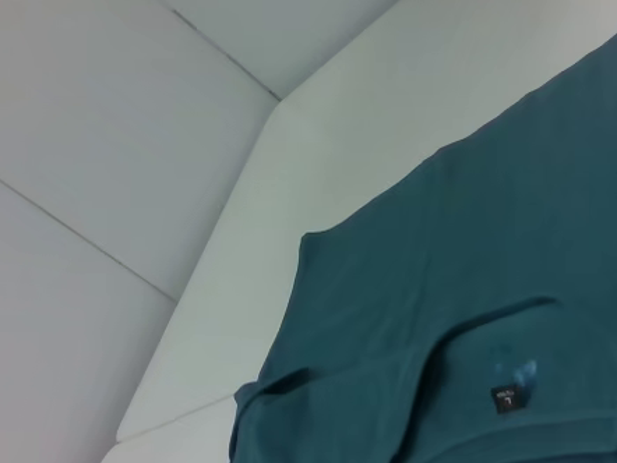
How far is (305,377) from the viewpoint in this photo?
0.658 metres

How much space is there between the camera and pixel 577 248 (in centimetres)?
48.9

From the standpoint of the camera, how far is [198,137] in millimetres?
1221

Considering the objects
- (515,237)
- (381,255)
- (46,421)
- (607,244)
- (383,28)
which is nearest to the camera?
(607,244)

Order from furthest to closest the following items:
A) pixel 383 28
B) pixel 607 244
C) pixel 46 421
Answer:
pixel 383 28 → pixel 46 421 → pixel 607 244

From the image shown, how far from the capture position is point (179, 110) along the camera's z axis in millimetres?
1211

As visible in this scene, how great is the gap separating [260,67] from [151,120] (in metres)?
0.198

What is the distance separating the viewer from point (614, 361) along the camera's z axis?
410mm

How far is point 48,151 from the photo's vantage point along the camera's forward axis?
3.514 ft

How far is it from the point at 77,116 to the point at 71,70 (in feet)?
0.215

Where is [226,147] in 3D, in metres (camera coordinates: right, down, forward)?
(-0.121, -0.125, 1.248)

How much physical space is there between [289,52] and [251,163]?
171 millimetres

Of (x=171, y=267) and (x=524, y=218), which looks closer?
(x=524, y=218)

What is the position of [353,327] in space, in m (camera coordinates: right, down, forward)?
(0.035, 0.073, 0.646)

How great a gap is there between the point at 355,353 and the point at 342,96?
511 millimetres

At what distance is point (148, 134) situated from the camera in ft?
3.839

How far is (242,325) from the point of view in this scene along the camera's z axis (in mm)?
851

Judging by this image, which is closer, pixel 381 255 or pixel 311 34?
pixel 381 255

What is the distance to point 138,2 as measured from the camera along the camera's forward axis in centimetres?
120.8

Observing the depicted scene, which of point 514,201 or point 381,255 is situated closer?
point 514,201

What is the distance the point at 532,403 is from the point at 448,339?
0.331 feet

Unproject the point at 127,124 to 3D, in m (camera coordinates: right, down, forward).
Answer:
(-0.248, -0.147, 1.154)

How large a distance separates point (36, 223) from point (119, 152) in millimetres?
162
